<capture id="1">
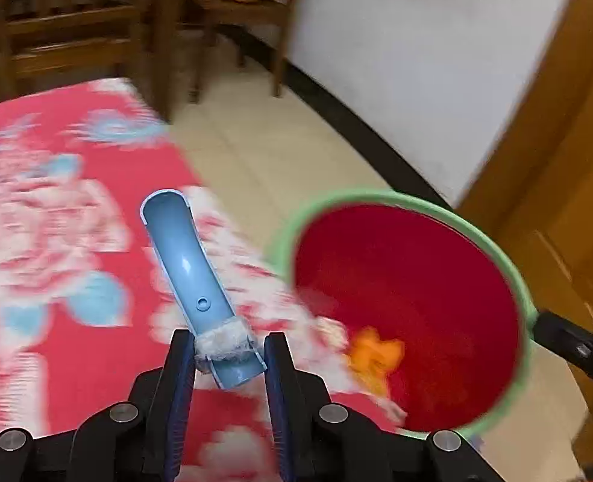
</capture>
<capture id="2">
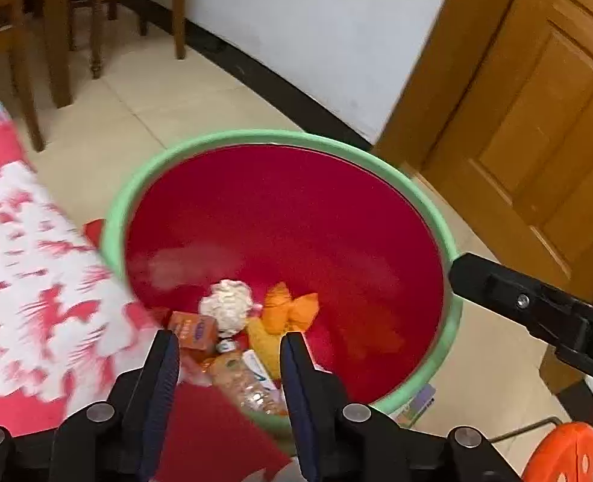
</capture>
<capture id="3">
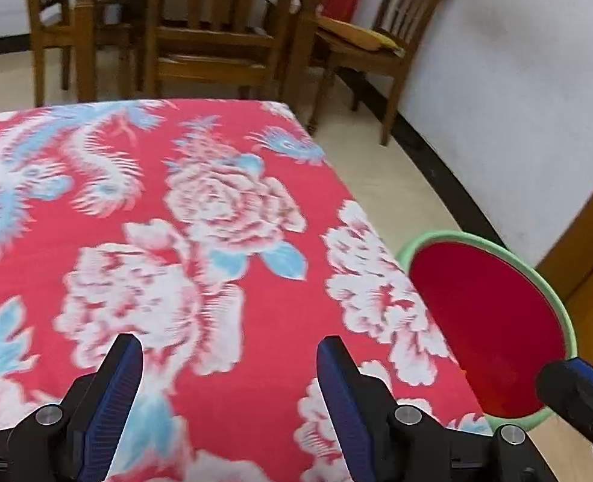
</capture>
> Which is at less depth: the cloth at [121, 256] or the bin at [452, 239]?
It looks like the cloth is nearer.
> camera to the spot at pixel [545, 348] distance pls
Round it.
Maybe 37 centimeters.
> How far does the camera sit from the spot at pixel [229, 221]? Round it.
Depth: 29 centimeters.
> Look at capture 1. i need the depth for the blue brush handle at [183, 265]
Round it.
The blue brush handle at [183, 265] sits about 13 centimeters away.
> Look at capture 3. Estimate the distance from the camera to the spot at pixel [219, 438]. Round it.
About 18 centimeters from the camera.
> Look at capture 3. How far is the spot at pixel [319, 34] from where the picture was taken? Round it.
137 centimeters or so.
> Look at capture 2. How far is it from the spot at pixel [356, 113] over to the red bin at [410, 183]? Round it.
91 centimeters
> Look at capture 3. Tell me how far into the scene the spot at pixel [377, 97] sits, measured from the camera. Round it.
The spot at pixel [377, 97] sits about 189 centimeters away.
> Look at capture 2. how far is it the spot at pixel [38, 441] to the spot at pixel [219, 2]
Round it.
About 160 centimeters apart.
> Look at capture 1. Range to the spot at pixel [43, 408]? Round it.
Maybe 13 centimeters.
